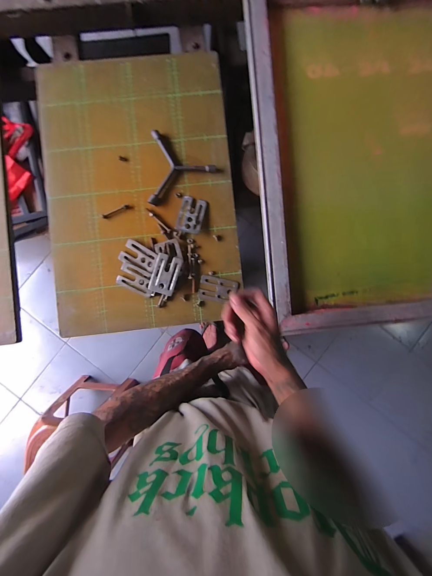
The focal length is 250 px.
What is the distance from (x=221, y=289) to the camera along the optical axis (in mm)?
544

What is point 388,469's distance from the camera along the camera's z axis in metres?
1.658

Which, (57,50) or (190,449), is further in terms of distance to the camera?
(57,50)

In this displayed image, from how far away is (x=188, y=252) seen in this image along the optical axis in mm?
544

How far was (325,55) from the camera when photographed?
1.699 feet

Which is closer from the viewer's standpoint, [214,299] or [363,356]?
[214,299]

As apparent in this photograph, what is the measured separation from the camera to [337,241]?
0.570 m

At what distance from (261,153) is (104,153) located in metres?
0.335

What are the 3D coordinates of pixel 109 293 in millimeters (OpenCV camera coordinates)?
(-226, 12, 539)

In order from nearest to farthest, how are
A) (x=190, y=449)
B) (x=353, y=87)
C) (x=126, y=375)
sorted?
(x=190, y=449), (x=353, y=87), (x=126, y=375)

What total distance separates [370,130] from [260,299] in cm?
44.8

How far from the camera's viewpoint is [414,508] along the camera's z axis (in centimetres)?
153.7

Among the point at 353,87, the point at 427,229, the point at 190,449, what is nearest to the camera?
the point at 190,449

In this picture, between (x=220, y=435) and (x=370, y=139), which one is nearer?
(x=220, y=435)

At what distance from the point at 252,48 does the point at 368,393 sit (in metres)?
2.096

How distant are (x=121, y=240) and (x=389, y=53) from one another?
26.29 inches

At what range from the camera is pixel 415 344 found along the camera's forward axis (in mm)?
1379

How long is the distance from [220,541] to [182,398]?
263 millimetres

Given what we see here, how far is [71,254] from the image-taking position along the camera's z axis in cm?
53.4

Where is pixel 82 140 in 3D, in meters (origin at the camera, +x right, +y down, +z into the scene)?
(-0.286, -0.315, 0.543)

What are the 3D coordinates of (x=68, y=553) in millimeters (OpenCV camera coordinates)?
(-110, 198, 190)

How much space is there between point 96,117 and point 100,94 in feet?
0.174

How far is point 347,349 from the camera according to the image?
183.2 centimetres
